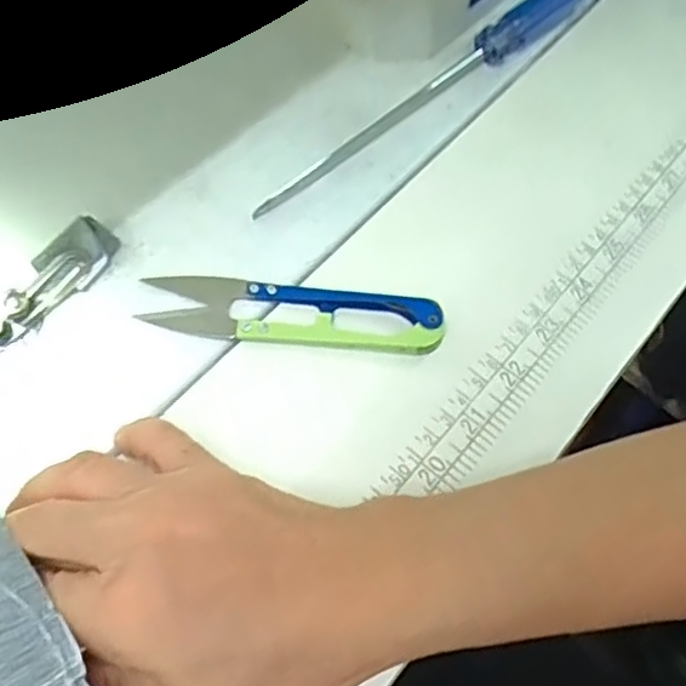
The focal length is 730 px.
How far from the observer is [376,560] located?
0.201 m

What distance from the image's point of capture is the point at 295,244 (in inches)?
12.14

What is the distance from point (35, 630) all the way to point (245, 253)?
0.163m

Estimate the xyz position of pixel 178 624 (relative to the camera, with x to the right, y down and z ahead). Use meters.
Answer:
(-0.042, 0.073, 0.189)

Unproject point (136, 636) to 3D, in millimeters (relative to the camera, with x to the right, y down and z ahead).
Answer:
(-53, 76, 189)

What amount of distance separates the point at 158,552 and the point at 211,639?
0.027 meters

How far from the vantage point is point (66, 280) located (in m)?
0.295

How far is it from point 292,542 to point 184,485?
4.1 cm

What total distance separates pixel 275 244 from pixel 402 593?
162 millimetres

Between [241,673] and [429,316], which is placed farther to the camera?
[429,316]

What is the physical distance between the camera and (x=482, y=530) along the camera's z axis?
20.4cm

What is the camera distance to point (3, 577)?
20.5 cm

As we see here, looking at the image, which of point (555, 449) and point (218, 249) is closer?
point (555, 449)

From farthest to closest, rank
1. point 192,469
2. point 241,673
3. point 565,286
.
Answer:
point 565,286 → point 192,469 → point 241,673

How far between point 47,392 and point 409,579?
6.35 inches

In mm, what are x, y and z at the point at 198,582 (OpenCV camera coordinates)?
(-38, 63, 194)

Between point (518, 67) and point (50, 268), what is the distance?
24.2 centimetres

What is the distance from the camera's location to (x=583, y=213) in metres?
0.323

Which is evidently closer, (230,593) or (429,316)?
(230,593)

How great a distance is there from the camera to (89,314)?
0.963ft

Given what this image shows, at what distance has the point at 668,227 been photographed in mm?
314

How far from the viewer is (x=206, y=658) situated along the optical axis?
18.8cm

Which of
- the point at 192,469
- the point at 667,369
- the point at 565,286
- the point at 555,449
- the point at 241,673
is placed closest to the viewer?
the point at 241,673
